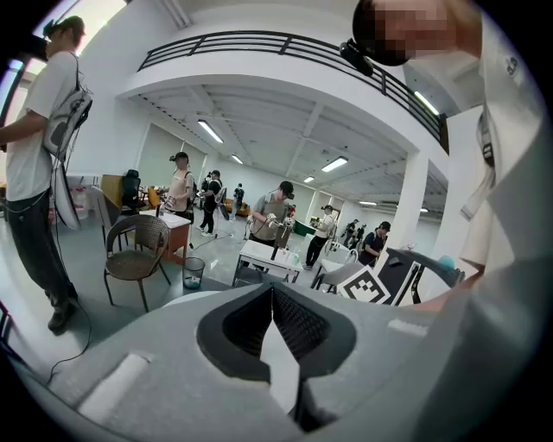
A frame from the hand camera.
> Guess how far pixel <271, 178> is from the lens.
About 473.9 centimetres
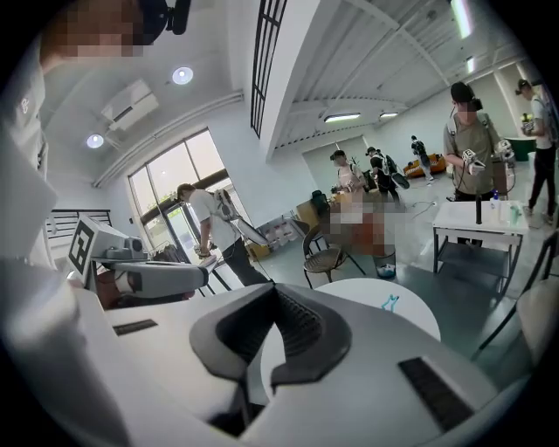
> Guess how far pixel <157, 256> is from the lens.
About 324.0 centimetres
